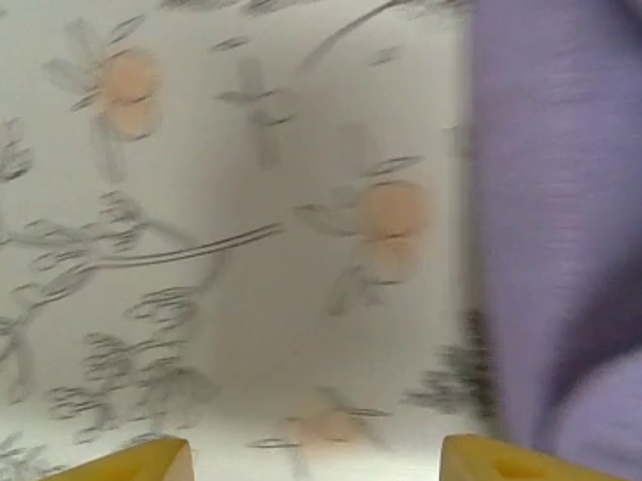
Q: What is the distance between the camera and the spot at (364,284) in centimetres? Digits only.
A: 13.3
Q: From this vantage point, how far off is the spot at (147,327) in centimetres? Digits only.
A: 13.5
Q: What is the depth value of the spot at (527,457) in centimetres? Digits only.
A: 8.4
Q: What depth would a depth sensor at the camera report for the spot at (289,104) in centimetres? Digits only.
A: 13.2
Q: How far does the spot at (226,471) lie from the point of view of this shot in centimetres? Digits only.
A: 13.6
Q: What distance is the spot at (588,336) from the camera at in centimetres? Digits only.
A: 13.3
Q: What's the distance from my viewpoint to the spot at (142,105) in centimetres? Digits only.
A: 13.3
